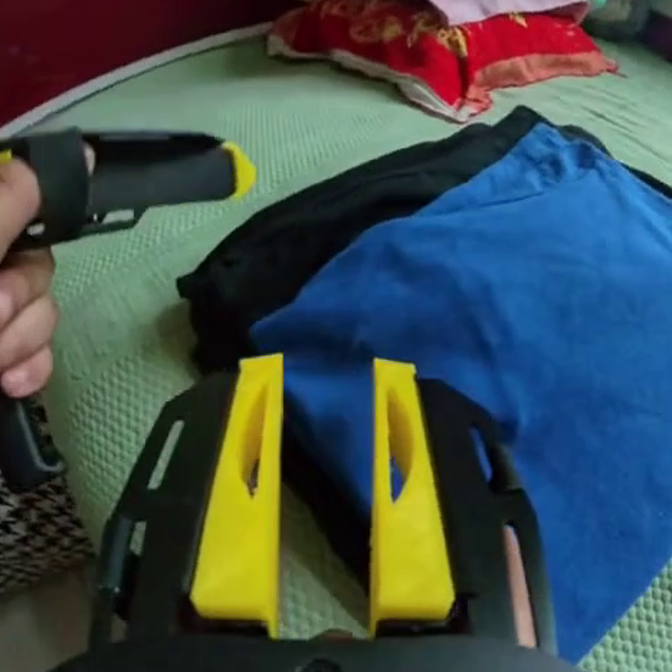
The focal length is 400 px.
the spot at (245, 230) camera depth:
270 mm
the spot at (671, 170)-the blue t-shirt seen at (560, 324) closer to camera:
the blue t-shirt seen at (560, 324)
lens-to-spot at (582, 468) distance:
167 mm
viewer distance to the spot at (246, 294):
244 mm
